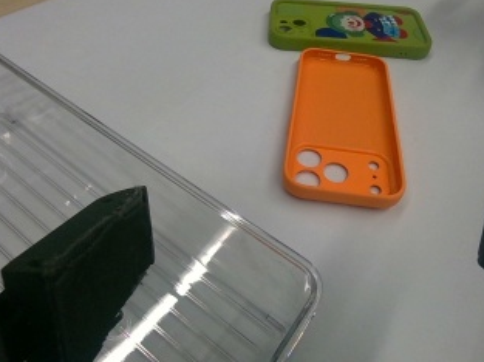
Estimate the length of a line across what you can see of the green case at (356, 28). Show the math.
Physical size: about 15.2 cm
Endpoints: (269, 22), (427, 33)
Size in the image = sqrt((427 - 269)^2 + (33 - 22)^2) = 158 px
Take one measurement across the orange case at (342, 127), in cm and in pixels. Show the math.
Physical size: about 7.6 cm
Endpoints: (291, 121), (396, 134)
Size in the image = sqrt((396 - 291)^2 + (134 - 121)^2) = 106 px
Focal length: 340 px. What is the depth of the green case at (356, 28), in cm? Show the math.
Distance = focal length * physical size / size in the image = 340 * 15.2 / 158 = 32.7 cm
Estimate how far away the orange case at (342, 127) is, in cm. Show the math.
Distance = focal length * physical size / size in the image = 340 * 7.6 / 106 = 24.4 cm
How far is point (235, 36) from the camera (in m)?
0.314
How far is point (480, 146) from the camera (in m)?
0.252
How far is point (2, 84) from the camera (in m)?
0.253
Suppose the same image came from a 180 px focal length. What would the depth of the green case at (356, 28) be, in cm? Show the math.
Distance = focal length * physical size / size in the image = 180 * 15.2 / 158 = 17.3 cm
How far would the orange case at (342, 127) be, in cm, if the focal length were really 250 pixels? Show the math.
Distance = focal length * physical size / size in the image = 250 * 7.6 / 106 = 17.9 cm
